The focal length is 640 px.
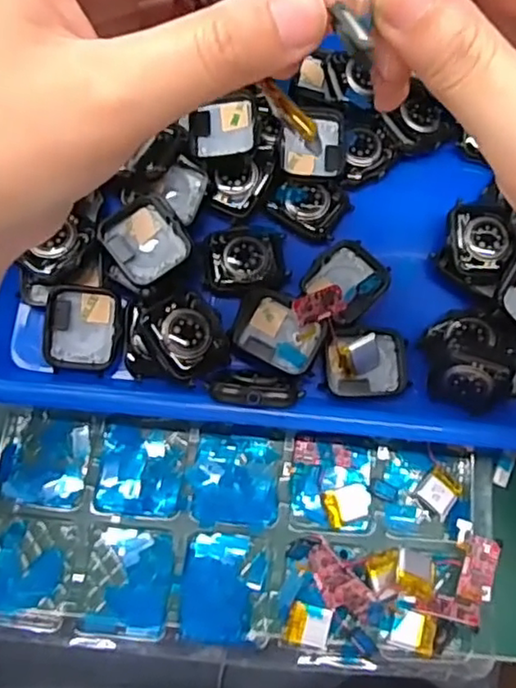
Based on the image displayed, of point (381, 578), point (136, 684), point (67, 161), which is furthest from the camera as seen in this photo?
point (136, 684)

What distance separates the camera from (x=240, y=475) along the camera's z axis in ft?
1.107

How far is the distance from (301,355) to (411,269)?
0.084m

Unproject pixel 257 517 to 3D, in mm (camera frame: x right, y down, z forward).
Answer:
(0, 88, 333)

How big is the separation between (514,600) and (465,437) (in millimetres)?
85

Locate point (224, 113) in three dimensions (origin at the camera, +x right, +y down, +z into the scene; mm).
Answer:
(-18, -126, 344)

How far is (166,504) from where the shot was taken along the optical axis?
13.12 inches

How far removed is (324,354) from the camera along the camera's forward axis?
0.336 meters

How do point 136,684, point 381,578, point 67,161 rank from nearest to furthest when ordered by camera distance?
point 67,161, point 381,578, point 136,684

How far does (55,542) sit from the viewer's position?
332 millimetres

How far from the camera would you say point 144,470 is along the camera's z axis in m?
0.337

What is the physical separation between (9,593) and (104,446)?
83 millimetres

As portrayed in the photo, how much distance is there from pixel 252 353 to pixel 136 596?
0.133 meters

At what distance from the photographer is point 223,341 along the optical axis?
0.325 m

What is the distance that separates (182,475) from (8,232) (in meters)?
0.203

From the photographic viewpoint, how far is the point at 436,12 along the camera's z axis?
14.0 centimetres

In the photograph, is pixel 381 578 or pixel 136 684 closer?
pixel 381 578

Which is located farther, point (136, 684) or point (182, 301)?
point (136, 684)

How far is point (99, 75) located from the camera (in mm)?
132

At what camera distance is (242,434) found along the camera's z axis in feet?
1.111

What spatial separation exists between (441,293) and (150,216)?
162 mm

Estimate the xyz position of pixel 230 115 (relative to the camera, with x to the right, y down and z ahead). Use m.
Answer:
(-0.015, -0.124, 0.344)
